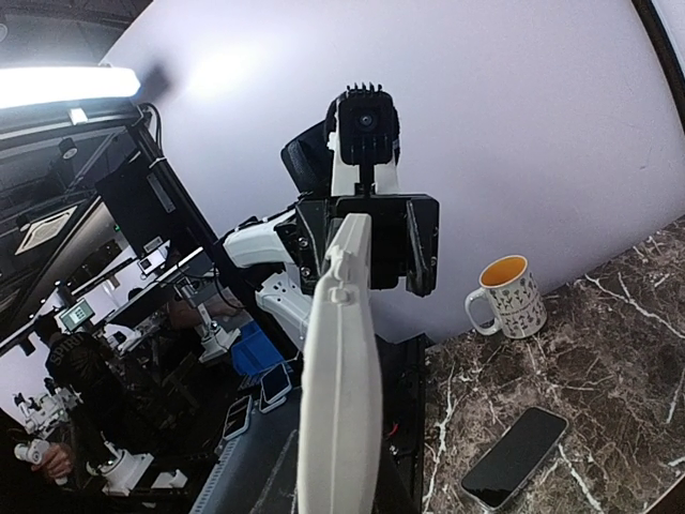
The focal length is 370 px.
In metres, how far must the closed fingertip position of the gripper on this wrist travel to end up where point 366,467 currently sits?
0.048

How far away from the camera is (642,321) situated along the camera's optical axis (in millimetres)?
398

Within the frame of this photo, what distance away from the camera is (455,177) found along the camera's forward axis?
0.621 metres

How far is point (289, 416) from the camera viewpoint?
0.747 metres

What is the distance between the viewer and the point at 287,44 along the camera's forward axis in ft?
1.910

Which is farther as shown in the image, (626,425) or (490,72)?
(490,72)

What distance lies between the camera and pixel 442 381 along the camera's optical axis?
591 mm

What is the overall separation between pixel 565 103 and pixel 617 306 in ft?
1.191

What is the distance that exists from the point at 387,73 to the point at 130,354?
341.7 cm

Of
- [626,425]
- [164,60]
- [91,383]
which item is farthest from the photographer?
[91,383]

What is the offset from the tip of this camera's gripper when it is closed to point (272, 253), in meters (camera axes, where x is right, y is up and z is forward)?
(-0.082, 0.058, 0.399)

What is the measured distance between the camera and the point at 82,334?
2581mm

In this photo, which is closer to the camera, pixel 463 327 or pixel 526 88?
pixel 526 88

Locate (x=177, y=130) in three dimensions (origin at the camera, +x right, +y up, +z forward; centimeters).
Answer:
(-32.2, 26.5, 68.5)

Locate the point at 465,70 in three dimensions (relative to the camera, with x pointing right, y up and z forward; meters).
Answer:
(0.228, 0.322, 0.546)

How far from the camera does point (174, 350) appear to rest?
11.747ft

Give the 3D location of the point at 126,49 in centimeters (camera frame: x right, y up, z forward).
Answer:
(-45.4, 45.9, 63.2)

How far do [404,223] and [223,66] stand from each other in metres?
0.568

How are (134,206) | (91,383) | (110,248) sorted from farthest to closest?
(110,248) → (91,383) → (134,206)

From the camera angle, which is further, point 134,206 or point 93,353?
point 93,353

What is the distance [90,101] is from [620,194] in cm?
99.4

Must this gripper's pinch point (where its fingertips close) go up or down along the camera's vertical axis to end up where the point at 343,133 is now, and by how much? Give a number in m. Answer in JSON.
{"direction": "up", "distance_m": 0.135}

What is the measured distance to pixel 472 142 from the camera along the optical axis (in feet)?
1.941

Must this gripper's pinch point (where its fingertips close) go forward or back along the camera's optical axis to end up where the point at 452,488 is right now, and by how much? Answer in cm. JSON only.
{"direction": "back", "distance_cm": 3.2}

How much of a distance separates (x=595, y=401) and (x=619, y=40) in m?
0.627

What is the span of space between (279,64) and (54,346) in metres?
2.824

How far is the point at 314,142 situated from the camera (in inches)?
12.27
